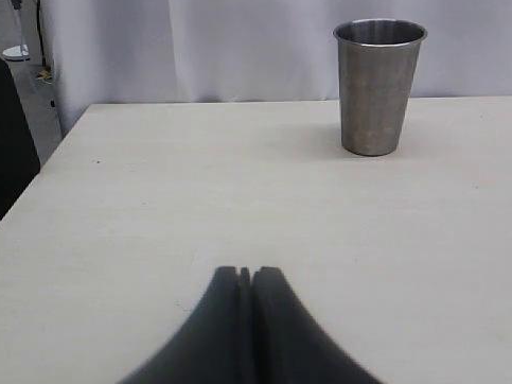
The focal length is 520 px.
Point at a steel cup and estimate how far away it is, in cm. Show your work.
Pixel: (378, 85)
Opposite edges: (380, 19), (380, 155)
Span in pixels = 155 - 19 = 136 px
Physical span ≈ 14.1 cm
Distance from the camera = focal length * physical span / span in pixels = 520 * 14.1 / 136 = 53.9 cm
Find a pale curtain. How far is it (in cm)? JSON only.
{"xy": [237, 22], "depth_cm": 63.3}
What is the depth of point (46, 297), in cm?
39.2
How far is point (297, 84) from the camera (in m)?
0.67
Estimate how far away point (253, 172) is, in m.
0.53
